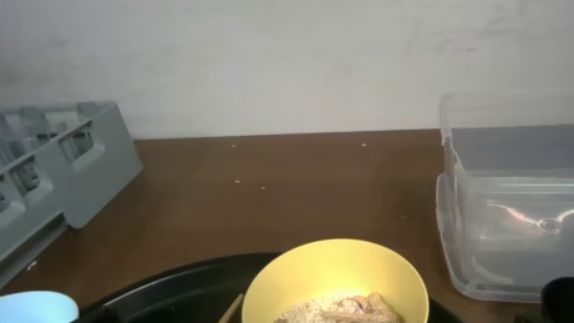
Pixel (201,309) has a depth from the camera of 333 mm.
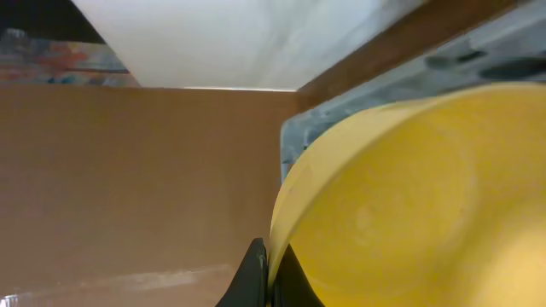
The yellow bowl @ (401,205) has a depth from the camera of 137 mm.
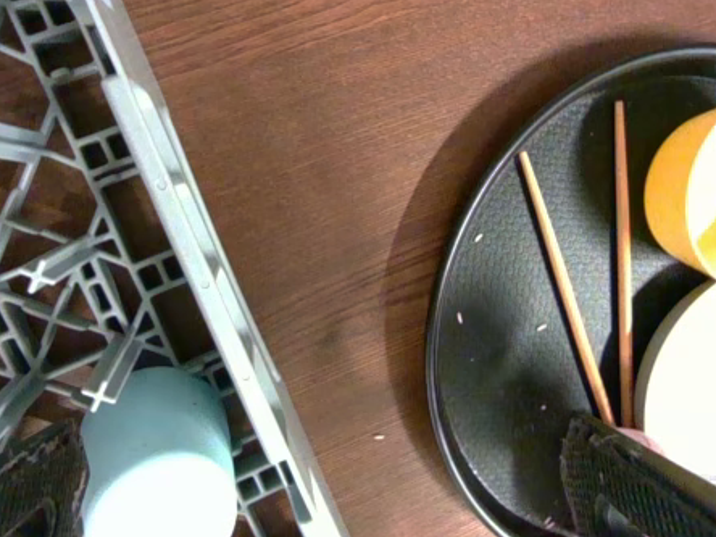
Pixel (497,252) has a depth from the camera of 333 mm.
